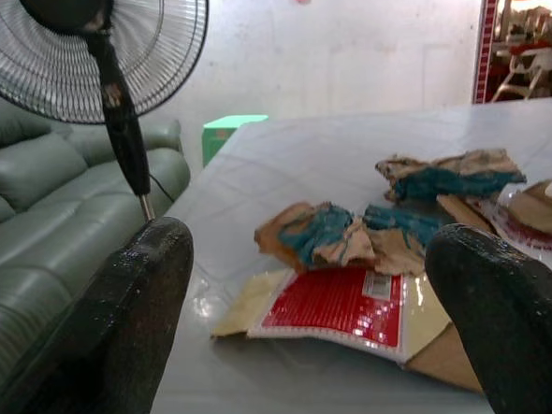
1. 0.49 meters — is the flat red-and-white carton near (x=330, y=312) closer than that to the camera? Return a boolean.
True
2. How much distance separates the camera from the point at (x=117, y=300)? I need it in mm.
65 millimeters
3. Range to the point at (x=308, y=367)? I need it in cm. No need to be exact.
21 centimeters
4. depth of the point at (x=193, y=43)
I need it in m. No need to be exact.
0.70 meters
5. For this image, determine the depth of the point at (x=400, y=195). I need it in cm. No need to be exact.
37 centimeters
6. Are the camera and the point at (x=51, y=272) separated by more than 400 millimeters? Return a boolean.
True
